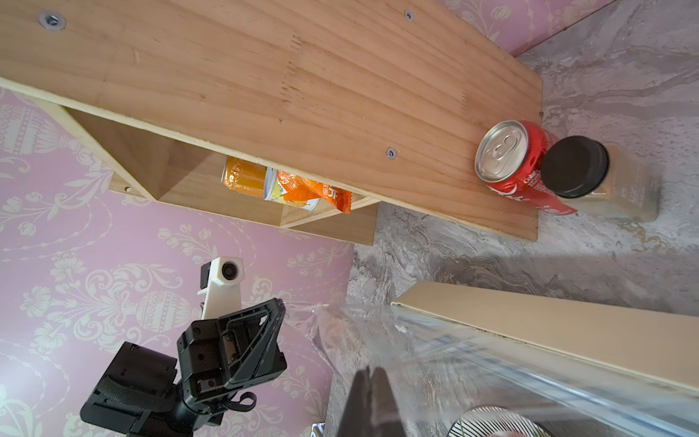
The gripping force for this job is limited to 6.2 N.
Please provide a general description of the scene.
The view shows a wooden shelf unit against pink patterned wallpaper, with a marbled grey surface nearby. Several packaged goods and containers are placed in and around the shelf. A robotic device with black parts and a white camera-like unit is visible, along with a sheet of clear plastic.
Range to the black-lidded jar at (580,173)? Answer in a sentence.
From where the picture was taken, the black-lidded jar at (580,173) is about 20.2 centimeters away.
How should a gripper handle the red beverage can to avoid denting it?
Grasp it gently, with light pressure.
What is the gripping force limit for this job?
6.2 N
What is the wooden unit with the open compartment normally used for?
It is normally used for storing or displaying items.
